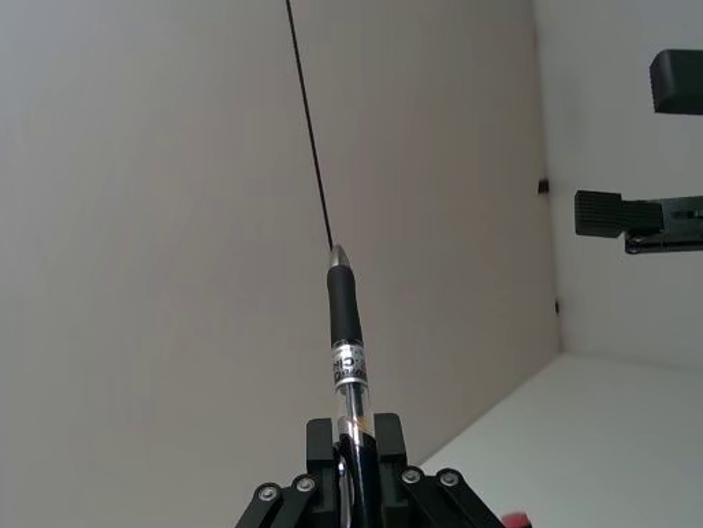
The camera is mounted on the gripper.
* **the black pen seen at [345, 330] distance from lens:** 19.6 cm
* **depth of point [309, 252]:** 48.8 cm
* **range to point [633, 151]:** 65.4 cm
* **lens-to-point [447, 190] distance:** 60.8 cm
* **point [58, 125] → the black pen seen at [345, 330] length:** 26.6 cm
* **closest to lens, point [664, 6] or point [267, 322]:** Point [267, 322]
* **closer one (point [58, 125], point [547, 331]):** Point [58, 125]
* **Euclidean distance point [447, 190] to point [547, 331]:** 29.3 cm
